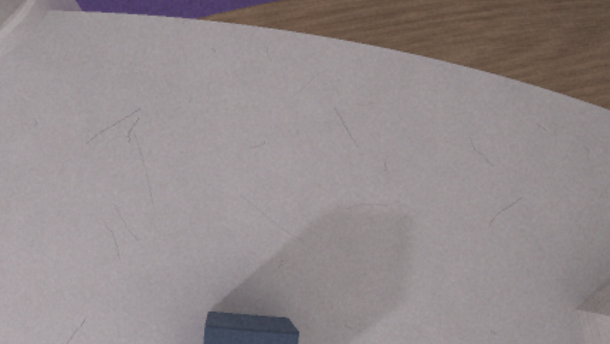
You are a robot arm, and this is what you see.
Which lies at the greater depth: the surface at column 138, row 265 or the surface at column 555, row 34?
The surface at column 555, row 34 is farther.
Which lies at the greater depth: the surface at column 190, row 0 or the surface at column 395, row 220?
The surface at column 190, row 0 is farther.
Which lies at the greater depth: the surface at column 34, row 247 or the surface at column 318, row 10?
The surface at column 318, row 10 is farther.
If you stretched a string from the surface at column 224, row 94 straight to the surface at column 395, row 220, how long would it be? (in millimetres)
About 113 mm.
For the log: distance between the surface at column 190, row 0 and the surface at column 555, row 34? (in millimetres)
roughly 994 mm
how far apart the surface at column 318, row 10 and the surface at column 138, row 265
(in millimetres)
It's about 172 mm.
distance from camera to the surface at column 224, row 94? (in millimetres)
Around 257 mm.
